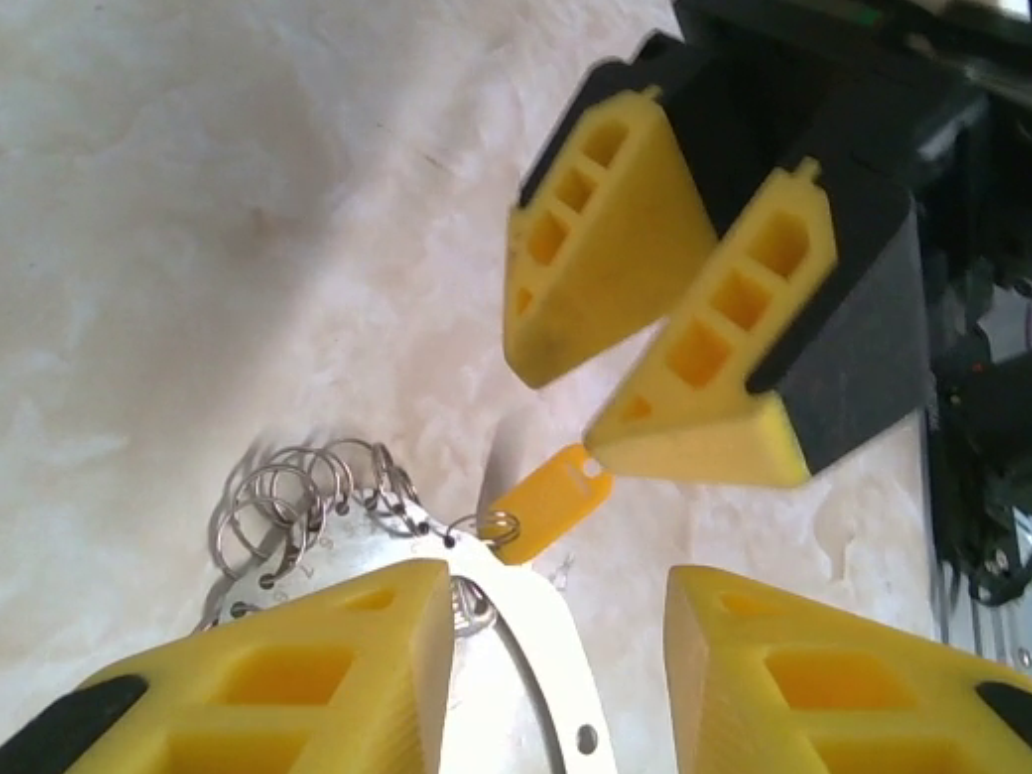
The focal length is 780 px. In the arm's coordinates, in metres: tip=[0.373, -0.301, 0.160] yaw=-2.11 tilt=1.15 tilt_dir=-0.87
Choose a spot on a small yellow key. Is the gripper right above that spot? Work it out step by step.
Small yellow key: at (560, 493)
Spot straight below the gripper: (220, 710)
Gap right in the picture: about 0.084 m
Gap up in the picture: about 0.068 m
Picture right, in the arm's axes = (cos(yaw), sin(yaw)) = (cos(-2.11), sin(-2.11)) = (-0.513, -0.858)
Picture up, in the arm's axes = (-sin(yaw), cos(yaw)) = (0.858, -0.513)
Move = gap right * picture right + gap up * picture up = 0.084 * (-0.513, -0.858) + 0.068 * (0.858, -0.513) = (0.015, -0.107) m
Goal = tip + move = (0.373, -0.301) + (0.015, -0.107) = (0.388, -0.408) m
Distance to move = sqrt(0.015^2 + (-0.107)^2) = 0.108 m
Lined up (within 0.02 m)? 0.108 >= 0.02, so no
